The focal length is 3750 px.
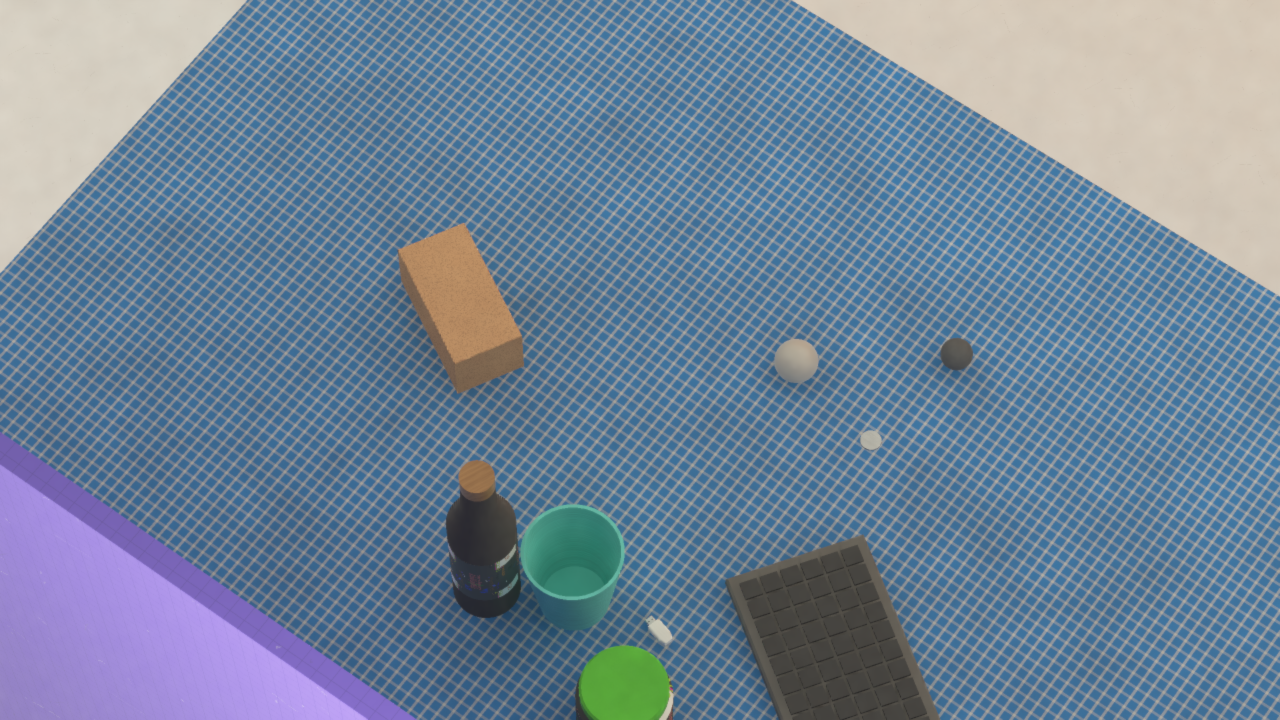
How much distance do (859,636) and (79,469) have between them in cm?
71.4

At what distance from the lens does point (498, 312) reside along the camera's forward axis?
3.356m

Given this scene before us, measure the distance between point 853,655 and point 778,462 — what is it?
0.203 metres

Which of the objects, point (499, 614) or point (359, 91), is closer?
point (499, 614)

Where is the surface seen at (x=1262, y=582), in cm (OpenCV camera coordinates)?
(54.9, 19.6, 330.4)

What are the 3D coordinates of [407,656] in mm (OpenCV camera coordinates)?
(-203, 259, 3274)

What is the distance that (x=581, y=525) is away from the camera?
10.663ft

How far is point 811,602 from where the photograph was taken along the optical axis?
3.278 metres

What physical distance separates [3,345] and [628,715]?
0.703 meters

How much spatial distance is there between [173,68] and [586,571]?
1.376 m

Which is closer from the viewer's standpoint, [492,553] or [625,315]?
[492,553]

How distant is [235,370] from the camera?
3399mm

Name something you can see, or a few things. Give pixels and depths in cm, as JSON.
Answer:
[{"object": "cup", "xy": [573, 564], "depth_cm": 330.5}, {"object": "box", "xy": [461, 308], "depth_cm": 335.8}]

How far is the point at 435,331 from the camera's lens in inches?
132.42

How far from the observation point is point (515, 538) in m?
3.191

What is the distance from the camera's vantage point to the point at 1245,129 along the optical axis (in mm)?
4428

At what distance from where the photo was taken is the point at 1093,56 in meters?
4.473
